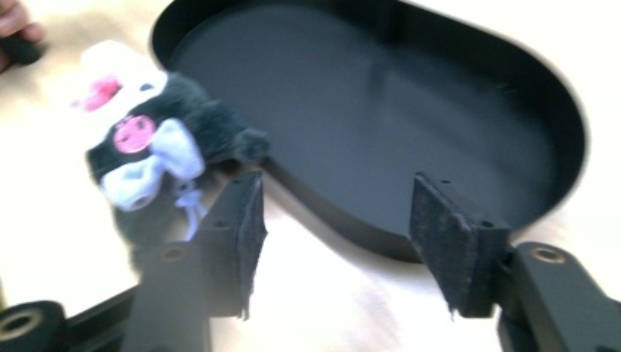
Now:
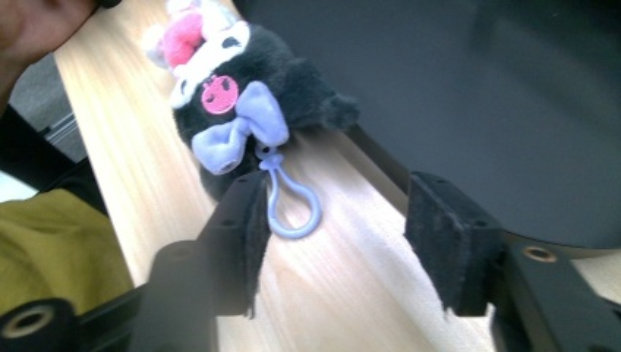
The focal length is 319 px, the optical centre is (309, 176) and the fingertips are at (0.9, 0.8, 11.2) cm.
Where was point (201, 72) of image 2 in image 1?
[116, 114]
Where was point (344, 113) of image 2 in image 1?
[255, 144]
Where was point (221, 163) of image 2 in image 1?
[134, 197]
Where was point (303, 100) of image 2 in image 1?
[217, 136]
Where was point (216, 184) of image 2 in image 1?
[131, 223]
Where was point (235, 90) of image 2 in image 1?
[149, 129]
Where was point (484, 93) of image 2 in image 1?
[381, 130]
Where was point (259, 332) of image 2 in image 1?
out of view
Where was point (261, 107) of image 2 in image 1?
[176, 142]
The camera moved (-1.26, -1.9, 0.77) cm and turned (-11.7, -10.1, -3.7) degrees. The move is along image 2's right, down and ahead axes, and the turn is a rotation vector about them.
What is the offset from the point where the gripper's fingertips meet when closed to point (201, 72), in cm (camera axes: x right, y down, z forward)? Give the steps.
Match in image 1: (116, 114)
Lens distortion: small
With the camera's turn undone = (116, 114) rotated by (11.7, 10.1, 3.7) degrees = (183, 41)
Shift in y = 41 - 72 = -31 px
Pixels from centre = 41 - 176 = -135 px
Depth = (focal length × move down - pixels from centre × move ahead) / shift = (319 × (-1.9) - (-135) × 0.77) / (-31) = (-606.1 - (-103.95)) / (-31) = -502.15 / (-31) = 16.2 cm
Right of the camera = (x - centre x) × depth / focal length = (201 - 309) × 16.2 / 319 = -5.5 cm
Down from the camera = (y - centre y) × depth / focal length = (72 - 176) × 16.2 / 319 = -5.3 cm
From the fingertips = (right, down, depth) - fingertips = (-5.5, -5.3, 16.2) - (0.9, 0.8, 11.2) = (-6.4, -6.1, 5.0) cm
Is that point where the fingertips would close? no
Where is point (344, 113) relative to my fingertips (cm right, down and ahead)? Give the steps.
Match in image 1: (255, 144)
Lens distortion: small
With the camera's turn undone = (255, 144) rotated by (11.7, 10.1, 3.7) degrees = (315, 75)
Shift in y = 75 - 113 = -38 px
Pixels from centre = 75 - 176 = -101 px
Depth = (focal length × move down - pixels from centre × move ahead) / shift = (319 × (-1.9) - (-101) × 0.77) / (-38) = (-606.1 - (-77.77)) / (-38) = -528.33 / (-38) = 13.9 cm
Right of the camera = (x - centre x) × depth / focal length = (344 - 309) × 13.9 / 319 = 1.5 cm
Down from the camera = (y - centre y) × depth / focal length = (113 - 176) × 13.9 / 319 = -2.7 cm
From the fingertips = (right, down, depth) - fingertips = (1.5, -2.7, 13.9) - (0.9, 0.8, 11.2) = (0.6, -3.5, 2.7) cm
Is that point where the fingertips would close? no
